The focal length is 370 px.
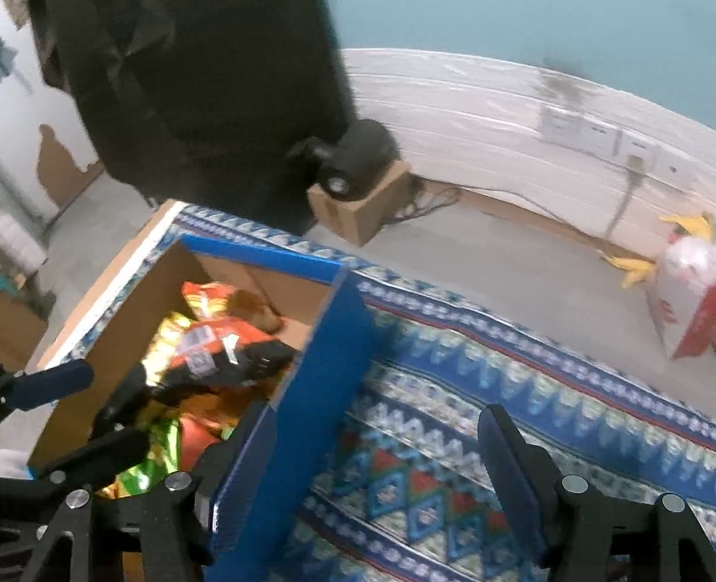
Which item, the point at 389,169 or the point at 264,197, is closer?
the point at 264,197

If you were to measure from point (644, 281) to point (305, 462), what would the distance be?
853 mm

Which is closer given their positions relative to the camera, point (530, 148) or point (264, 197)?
point (530, 148)

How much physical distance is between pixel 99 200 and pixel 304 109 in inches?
62.86

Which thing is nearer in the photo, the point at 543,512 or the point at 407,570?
the point at 543,512

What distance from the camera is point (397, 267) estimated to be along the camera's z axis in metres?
0.878

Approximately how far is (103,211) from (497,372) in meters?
2.007

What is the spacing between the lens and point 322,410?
0.868ft

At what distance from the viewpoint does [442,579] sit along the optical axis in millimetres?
212

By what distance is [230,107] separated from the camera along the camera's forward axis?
0.654m

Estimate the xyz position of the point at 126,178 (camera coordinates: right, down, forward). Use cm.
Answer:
(-57.1, -28.7, 75.2)

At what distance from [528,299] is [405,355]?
538mm

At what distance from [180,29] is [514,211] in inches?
33.87

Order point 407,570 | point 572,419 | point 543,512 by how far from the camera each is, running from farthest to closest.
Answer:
point 572,419
point 407,570
point 543,512

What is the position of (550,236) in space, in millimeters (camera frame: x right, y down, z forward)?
(477, -144, 823)

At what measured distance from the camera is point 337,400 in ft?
0.940

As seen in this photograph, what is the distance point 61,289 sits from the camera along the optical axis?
1.263 metres

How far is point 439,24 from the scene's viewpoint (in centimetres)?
60.5

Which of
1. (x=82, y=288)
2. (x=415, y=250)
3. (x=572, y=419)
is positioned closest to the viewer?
(x=572, y=419)

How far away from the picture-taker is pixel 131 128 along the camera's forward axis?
587mm

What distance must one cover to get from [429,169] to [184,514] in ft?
3.276

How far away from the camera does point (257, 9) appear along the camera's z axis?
0.569 metres

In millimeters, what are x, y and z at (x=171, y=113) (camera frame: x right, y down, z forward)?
(-347, -333, 565)
